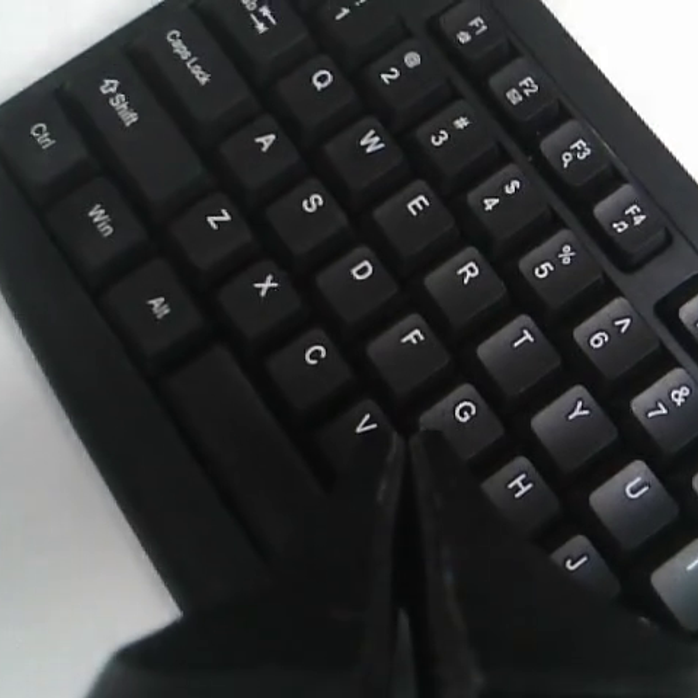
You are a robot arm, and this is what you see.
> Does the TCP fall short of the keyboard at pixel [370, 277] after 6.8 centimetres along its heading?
No
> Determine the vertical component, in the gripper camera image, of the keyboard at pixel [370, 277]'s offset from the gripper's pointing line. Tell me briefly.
2.8 centimetres up relative to the gripper axis.
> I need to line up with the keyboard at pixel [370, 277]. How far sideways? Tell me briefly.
About 0.7 centimetres left, I think.
